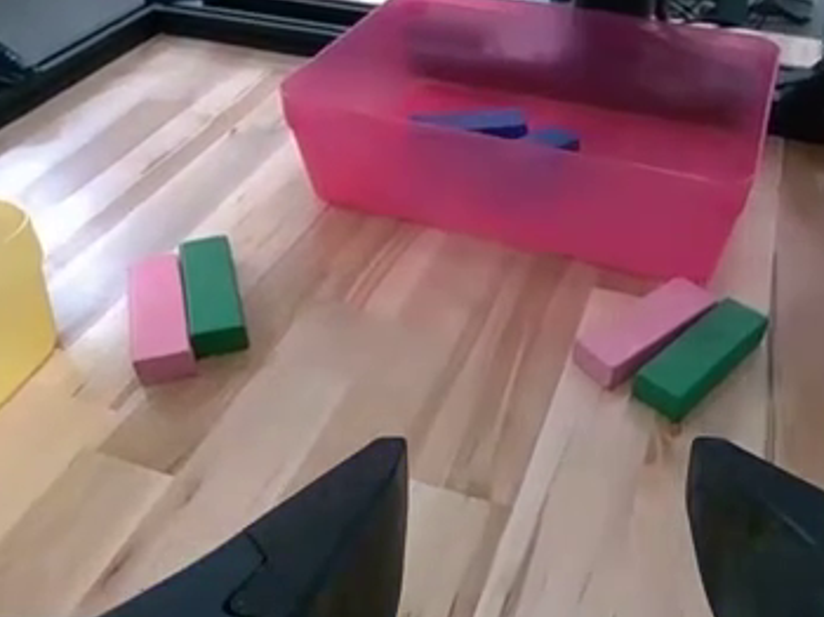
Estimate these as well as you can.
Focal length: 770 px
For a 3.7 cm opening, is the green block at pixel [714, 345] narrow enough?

Yes.

